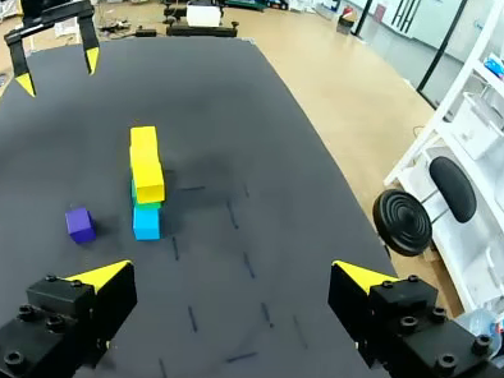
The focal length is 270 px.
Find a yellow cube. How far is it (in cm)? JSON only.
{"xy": [147, 173], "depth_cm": 27.1}
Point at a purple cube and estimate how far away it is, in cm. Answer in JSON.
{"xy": [78, 219], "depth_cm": 27.7}
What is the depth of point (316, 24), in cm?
357.5
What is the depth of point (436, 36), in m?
2.543
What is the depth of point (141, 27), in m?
2.445
